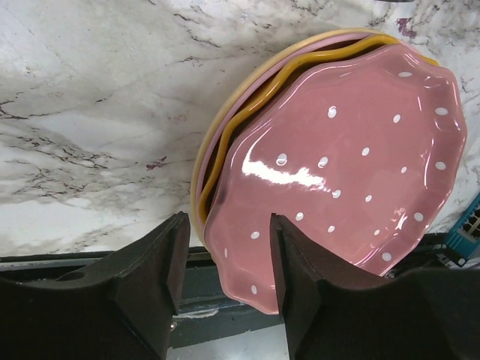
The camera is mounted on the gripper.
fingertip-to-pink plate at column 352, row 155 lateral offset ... right 7.9 centimetres
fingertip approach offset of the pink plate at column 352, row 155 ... 5.7 centimetres
